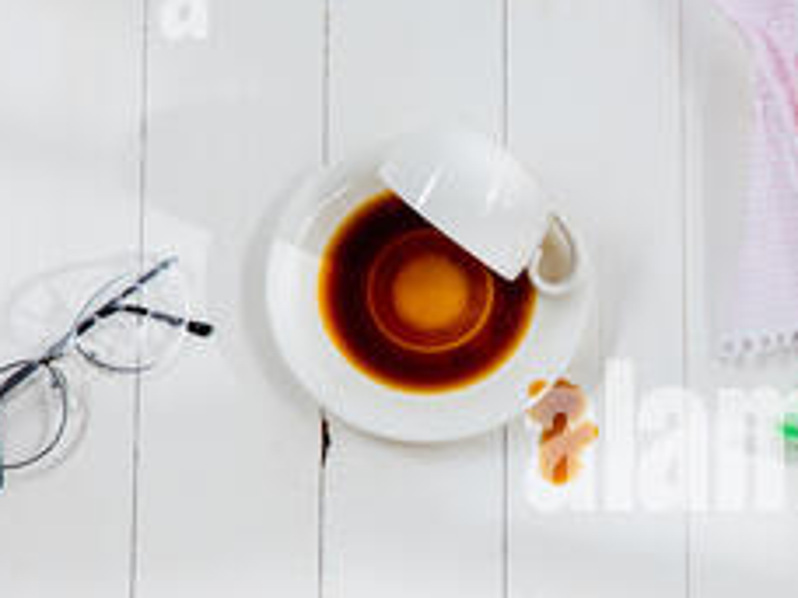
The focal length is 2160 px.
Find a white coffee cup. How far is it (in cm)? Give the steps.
Location: (488, 208)
Endpoints: (400, 141), (582, 278)
Span in the image = sqrt((582 - 400)^2 + (278 - 141)^2) = 228 px
True span ≈ 9.8 cm
Depth = focal length * true span / span in the image = 2160 * 9.8 / 228 = 92.8 cm
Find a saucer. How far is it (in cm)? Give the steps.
Location: (351, 382)
Endpoints: (271, 246), (523, 410)
Span in the image = sqrt((523 - 271)^2 + (410 - 246)^2) = 301 px
True span ≈ 13.4 cm
Depth = focal length * true span / span in the image = 2160 * 13.4 / 301 = 96.2 cm
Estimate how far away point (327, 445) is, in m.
0.978
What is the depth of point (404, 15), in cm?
99.2
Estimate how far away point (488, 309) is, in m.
0.965
